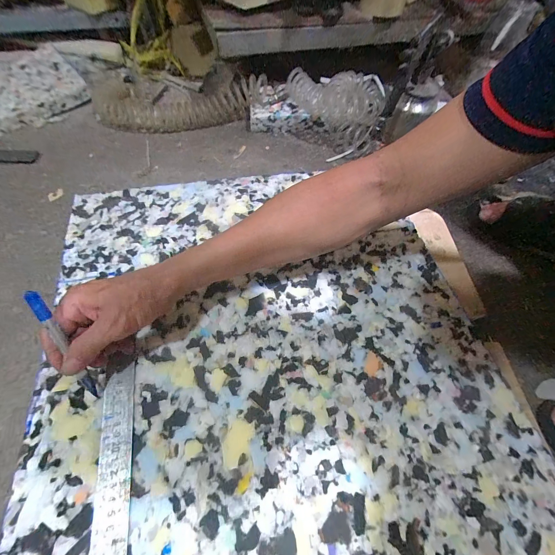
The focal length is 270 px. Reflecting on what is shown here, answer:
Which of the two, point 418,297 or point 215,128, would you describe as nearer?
point 418,297

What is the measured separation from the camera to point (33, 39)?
727 mm

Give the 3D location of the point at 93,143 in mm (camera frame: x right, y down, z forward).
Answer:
(-429, -311, 621)

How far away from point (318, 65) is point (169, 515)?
86.2 centimetres

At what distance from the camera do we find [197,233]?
387mm

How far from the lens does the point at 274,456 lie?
0.842ft

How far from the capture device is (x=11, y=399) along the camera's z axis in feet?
1.162

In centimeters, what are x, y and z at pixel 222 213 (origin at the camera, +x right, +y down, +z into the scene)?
(-8.4, -9.8, 40.9)

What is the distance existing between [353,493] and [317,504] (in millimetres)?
34

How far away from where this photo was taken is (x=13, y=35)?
704mm

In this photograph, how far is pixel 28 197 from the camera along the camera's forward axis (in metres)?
0.527

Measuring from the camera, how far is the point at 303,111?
0.652 meters

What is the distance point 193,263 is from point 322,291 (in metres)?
0.170

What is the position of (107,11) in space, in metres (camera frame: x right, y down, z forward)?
(-0.428, -0.671, 0.673)

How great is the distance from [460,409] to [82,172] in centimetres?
76.5

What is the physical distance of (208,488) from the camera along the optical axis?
0.800 ft

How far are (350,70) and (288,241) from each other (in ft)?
2.151

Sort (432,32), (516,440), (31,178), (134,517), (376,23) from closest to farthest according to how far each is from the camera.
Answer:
(134,517)
(516,440)
(432,32)
(31,178)
(376,23)

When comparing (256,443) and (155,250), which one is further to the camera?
(155,250)

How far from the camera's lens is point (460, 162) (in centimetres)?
20.6

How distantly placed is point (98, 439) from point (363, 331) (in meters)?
0.302

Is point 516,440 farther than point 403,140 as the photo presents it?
Yes

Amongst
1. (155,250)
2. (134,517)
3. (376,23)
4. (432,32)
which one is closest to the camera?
(134,517)
